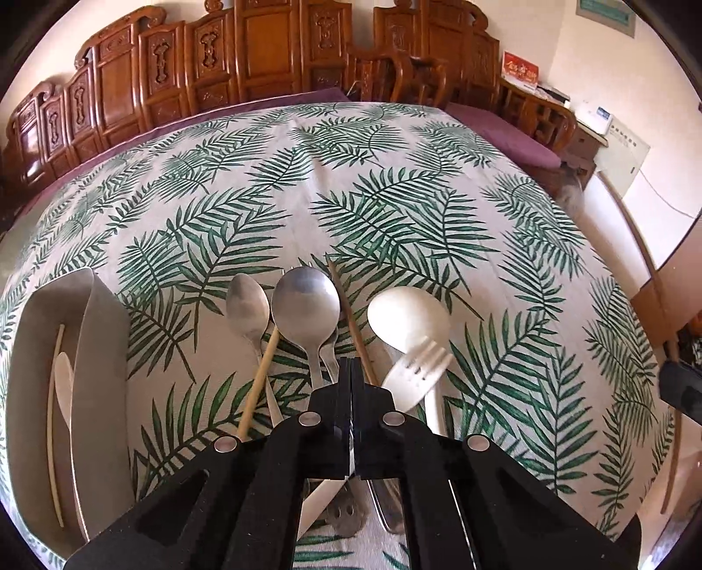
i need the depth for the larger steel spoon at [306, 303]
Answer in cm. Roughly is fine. 16 centimeters.
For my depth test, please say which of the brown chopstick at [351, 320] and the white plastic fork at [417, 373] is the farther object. The brown chopstick is further away.
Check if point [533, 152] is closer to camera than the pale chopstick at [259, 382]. no
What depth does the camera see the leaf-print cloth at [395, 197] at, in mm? It's roughly 258 millimeters from the lens.
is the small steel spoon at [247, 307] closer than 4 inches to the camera no
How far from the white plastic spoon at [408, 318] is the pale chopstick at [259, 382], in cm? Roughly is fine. It comes to 10 centimeters.
